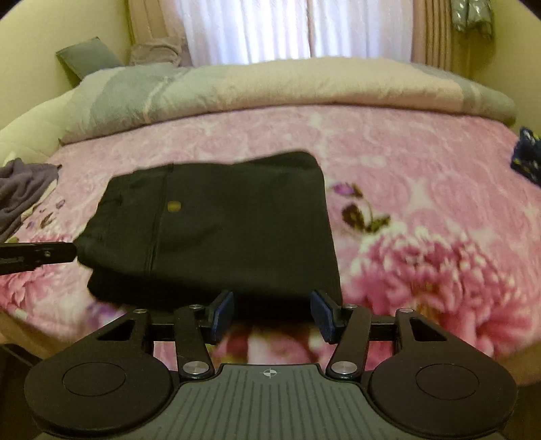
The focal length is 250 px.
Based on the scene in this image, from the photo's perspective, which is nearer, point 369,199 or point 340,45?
point 369,199

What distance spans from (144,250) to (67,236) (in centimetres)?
28.2

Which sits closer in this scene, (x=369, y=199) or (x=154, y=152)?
(x=369, y=199)

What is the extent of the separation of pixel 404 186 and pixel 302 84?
0.501 metres

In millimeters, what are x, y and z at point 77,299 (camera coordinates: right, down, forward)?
(-239, 80, 237)

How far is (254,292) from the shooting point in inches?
7.15

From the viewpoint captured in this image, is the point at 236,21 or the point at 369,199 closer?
the point at 369,199

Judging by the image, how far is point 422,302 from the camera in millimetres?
202

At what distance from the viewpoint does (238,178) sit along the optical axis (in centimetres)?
27.3

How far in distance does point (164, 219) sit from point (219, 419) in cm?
21.4

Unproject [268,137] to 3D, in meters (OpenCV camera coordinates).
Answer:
(-0.006, -0.213, 0.530)

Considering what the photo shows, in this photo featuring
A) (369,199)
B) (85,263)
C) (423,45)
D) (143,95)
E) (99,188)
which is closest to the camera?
(85,263)

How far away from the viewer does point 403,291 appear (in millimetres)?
214

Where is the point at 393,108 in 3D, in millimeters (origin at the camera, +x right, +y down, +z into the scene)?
(380, -389, 652)

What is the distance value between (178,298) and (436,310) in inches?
9.16

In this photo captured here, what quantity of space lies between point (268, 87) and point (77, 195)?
60.6cm

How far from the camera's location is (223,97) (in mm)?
699

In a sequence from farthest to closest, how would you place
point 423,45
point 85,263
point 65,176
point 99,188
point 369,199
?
point 423,45 > point 65,176 > point 99,188 > point 369,199 > point 85,263

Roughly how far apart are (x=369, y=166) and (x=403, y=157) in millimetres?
91

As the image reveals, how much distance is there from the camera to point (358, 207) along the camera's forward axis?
1.027 feet

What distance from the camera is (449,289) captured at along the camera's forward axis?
0.206m

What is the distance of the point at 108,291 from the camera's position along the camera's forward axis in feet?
0.734

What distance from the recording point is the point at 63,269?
0.912 feet
